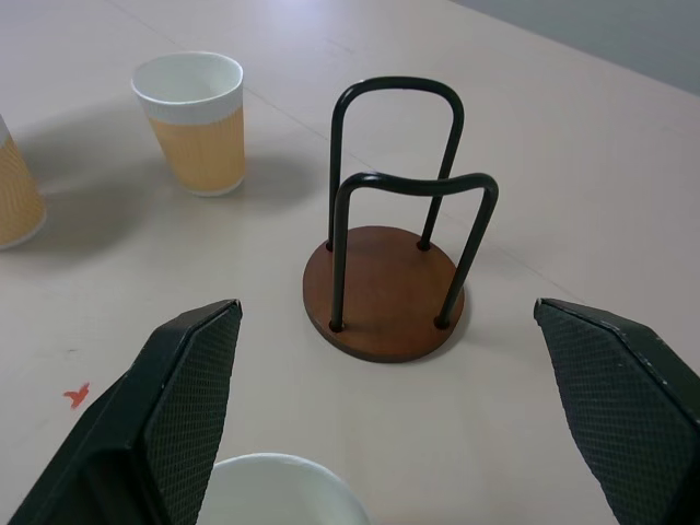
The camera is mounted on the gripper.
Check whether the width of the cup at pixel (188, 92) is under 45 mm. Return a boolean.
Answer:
False
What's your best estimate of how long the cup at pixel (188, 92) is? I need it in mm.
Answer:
About 99 mm.
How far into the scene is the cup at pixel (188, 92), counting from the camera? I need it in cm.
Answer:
About 31.7 cm.
